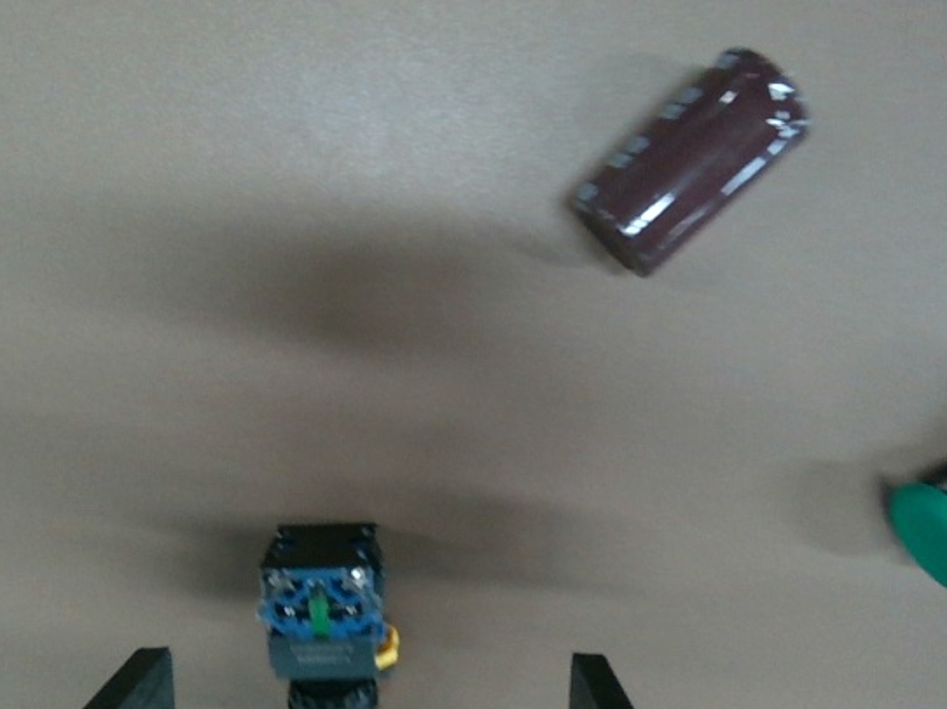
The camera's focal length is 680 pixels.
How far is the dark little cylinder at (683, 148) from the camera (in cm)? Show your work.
Actual span: about 2.8 cm
Endpoints: (655, 117), (731, 200)
Apparent span = sqrt((731 - 655)^2 + (200 - 117)^2) = 113 px
Depth = focal length * actual span / apparent span = 680 * 2.8 / 113 = 16.8 cm
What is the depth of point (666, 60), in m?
0.178
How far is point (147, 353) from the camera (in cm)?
20.2
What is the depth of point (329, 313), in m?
0.199
